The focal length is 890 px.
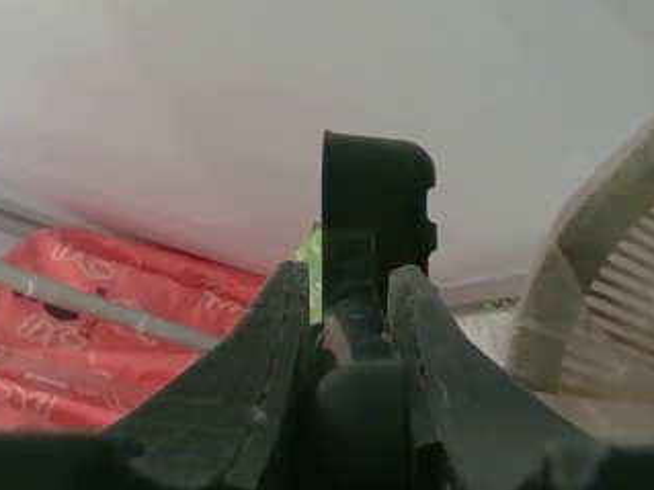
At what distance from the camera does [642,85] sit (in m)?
0.480

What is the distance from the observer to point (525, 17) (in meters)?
0.448

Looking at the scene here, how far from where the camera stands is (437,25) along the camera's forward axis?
1.553 feet

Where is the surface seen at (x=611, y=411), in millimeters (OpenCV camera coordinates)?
(98, 57, 307)

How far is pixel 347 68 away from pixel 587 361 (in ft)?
0.927

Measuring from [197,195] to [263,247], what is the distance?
133 mm

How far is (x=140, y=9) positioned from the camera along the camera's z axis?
0.536m

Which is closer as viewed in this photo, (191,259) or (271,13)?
(271,13)

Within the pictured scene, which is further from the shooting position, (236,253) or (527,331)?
(236,253)

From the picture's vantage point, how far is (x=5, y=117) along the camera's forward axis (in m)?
0.760

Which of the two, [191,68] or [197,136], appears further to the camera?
[197,136]

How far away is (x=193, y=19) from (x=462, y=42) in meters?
0.165

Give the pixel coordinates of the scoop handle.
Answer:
(380, 193)

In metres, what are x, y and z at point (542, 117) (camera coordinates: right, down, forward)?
(0.134, -0.079, 0.542)

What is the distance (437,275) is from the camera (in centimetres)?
89.9

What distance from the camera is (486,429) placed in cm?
8.6

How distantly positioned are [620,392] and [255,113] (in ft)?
1.260

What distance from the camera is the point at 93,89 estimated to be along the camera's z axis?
66.1cm
